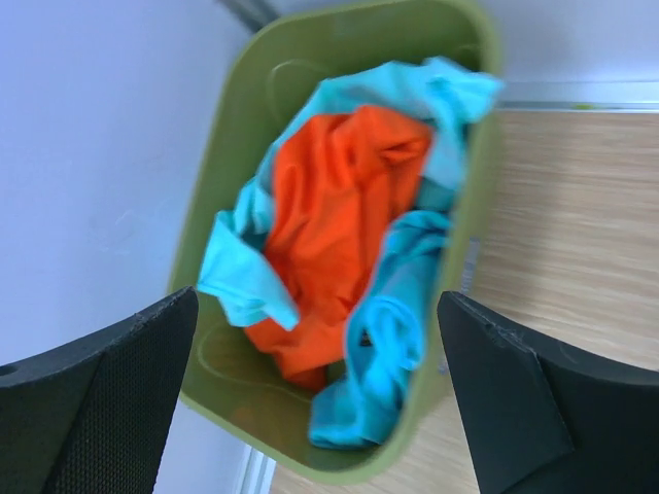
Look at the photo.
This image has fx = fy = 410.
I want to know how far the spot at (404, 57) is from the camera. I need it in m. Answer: 0.381 m
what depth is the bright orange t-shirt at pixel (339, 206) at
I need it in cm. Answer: 37.3 cm
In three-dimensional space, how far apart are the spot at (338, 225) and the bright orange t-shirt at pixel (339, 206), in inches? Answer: 0.7 in
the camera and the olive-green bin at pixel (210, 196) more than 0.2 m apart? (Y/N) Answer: Y
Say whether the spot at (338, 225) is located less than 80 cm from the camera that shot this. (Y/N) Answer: Y
